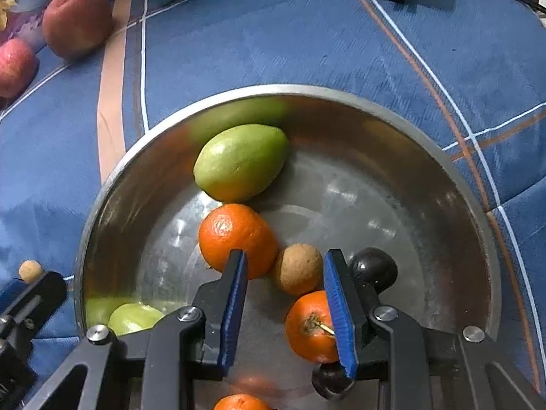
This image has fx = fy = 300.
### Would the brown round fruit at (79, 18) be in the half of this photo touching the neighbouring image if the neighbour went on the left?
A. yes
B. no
A. yes

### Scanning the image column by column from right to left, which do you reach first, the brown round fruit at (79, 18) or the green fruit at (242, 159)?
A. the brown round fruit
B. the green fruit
B. the green fruit

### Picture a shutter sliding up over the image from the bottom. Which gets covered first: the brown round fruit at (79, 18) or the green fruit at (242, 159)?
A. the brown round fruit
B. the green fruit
B. the green fruit

